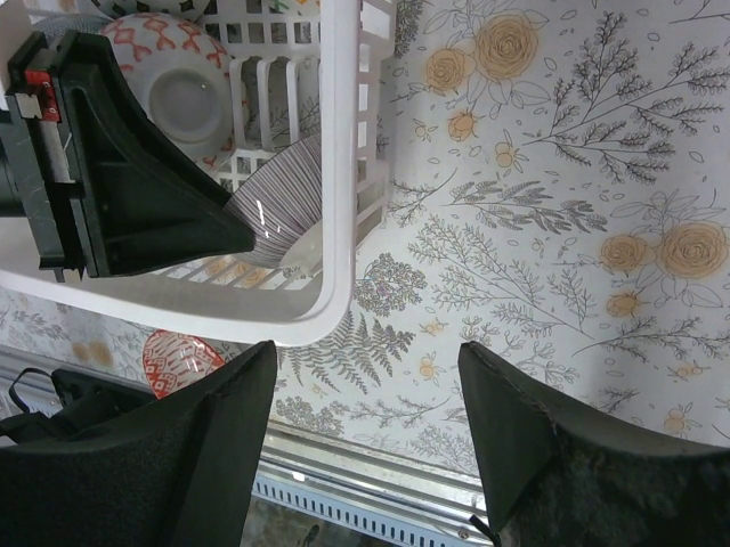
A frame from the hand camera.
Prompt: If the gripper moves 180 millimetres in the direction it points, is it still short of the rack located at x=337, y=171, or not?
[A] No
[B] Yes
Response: [A] No

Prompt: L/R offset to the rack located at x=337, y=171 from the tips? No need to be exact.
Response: left: 14 millimetres

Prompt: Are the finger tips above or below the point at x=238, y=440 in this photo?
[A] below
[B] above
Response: [B] above

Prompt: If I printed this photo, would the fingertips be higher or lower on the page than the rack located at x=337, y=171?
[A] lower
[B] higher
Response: [A] lower

